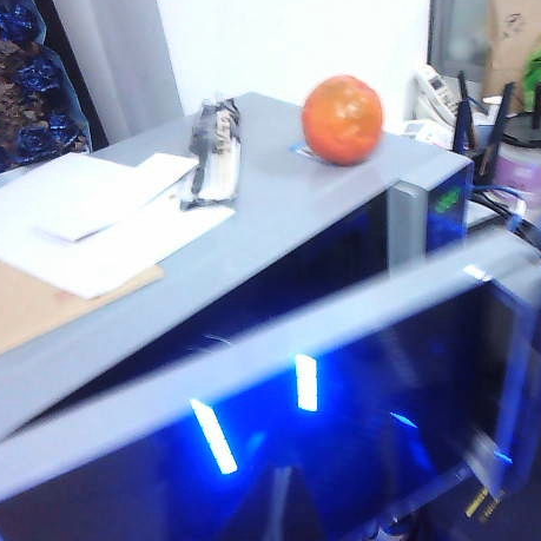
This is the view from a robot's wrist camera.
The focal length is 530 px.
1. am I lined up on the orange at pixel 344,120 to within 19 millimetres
No.
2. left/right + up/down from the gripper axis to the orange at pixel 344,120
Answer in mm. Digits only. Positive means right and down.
[14, 39]
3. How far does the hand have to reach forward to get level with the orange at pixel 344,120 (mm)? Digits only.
394
